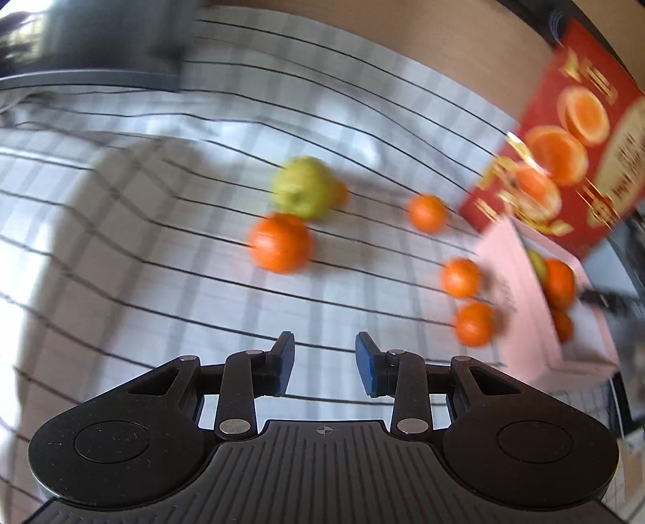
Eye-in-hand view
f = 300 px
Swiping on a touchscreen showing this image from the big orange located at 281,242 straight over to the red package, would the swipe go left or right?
Right
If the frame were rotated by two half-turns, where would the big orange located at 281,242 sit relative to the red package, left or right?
Left
